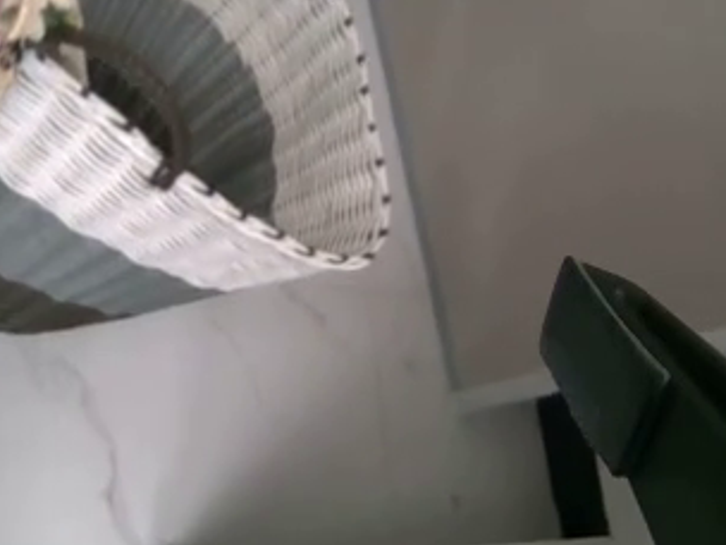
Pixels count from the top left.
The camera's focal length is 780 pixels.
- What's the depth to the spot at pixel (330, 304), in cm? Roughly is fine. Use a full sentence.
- The spot at pixel (330, 304) lies at roughly 121 cm from the camera.
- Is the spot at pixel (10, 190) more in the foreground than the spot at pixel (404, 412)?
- Yes
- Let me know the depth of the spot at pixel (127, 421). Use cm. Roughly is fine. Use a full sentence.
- From the viewpoint of this photo, the spot at pixel (127, 421) is 93 cm away.
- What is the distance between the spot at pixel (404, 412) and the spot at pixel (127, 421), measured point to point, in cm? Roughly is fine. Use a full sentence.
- The vector from the spot at pixel (404, 412) to the spot at pixel (127, 421) has a length of 47 cm.
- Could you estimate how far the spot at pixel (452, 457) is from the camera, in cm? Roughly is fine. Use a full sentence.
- The distance between the camera and the spot at pixel (452, 457) comes out to 129 cm.
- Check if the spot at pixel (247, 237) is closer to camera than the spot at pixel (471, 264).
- Yes
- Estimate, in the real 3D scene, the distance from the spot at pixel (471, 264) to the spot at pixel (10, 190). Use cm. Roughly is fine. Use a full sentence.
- As the crow flies, the spot at pixel (471, 264) to the spot at pixel (10, 190) is 85 cm.
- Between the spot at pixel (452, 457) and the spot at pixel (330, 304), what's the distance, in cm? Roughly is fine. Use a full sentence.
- Measured point to point, the spot at pixel (452, 457) and the spot at pixel (330, 304) are 32 cm apart.
